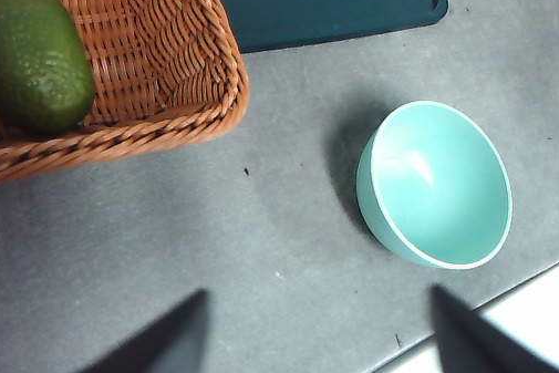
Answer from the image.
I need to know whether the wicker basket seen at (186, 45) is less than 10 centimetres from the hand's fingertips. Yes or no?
no
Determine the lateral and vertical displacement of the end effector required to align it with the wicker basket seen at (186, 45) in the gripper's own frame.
left: 8.2 centimetres / up: 4.1 centimetres
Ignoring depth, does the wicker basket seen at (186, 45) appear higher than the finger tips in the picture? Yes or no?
yes
